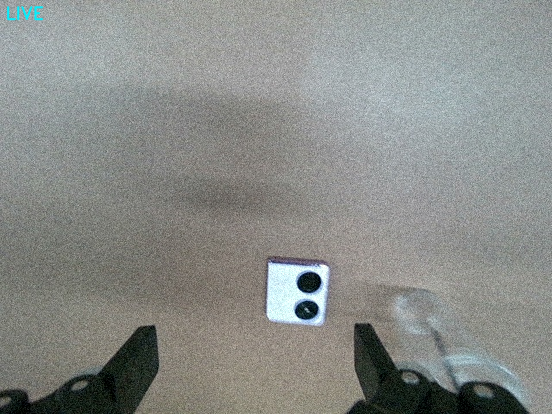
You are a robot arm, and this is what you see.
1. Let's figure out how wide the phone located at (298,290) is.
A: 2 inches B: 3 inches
B
